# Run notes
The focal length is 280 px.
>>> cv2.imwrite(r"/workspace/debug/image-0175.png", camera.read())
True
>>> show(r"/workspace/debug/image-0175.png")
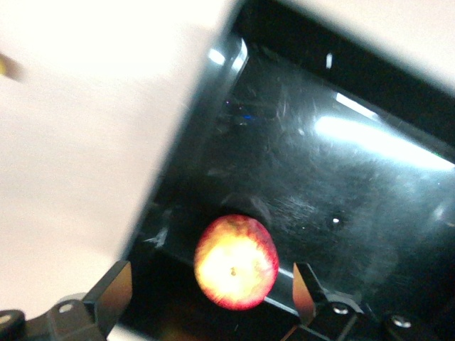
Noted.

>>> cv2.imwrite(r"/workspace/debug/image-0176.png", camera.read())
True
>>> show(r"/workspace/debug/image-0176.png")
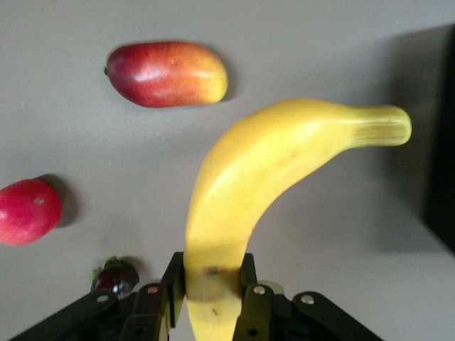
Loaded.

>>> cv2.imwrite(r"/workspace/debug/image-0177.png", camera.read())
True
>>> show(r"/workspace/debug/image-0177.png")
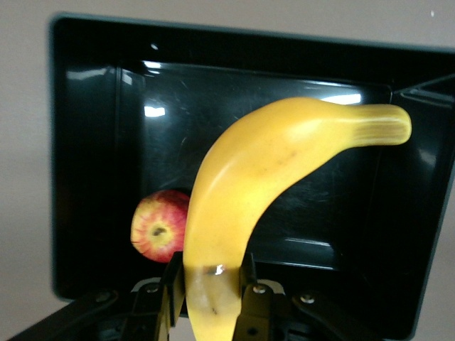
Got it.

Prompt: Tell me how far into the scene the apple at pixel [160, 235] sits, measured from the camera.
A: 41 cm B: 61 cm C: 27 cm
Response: C

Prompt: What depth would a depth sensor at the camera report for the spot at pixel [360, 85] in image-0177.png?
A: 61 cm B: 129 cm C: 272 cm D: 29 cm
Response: D

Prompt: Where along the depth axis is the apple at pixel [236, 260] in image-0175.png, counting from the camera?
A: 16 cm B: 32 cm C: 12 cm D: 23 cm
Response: D

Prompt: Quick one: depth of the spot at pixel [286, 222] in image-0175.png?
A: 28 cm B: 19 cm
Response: A

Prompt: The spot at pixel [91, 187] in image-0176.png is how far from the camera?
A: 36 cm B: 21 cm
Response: A

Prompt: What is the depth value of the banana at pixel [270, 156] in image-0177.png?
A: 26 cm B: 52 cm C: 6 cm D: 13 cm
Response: D

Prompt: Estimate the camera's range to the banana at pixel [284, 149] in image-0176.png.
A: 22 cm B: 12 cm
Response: B

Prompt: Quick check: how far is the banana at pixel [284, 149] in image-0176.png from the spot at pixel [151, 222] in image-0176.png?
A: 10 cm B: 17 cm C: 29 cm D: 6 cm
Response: C

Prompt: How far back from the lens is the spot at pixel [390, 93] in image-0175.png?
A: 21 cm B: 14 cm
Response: A

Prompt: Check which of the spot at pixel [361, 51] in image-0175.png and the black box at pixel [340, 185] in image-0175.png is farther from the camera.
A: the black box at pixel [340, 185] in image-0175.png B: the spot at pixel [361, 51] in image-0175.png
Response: A

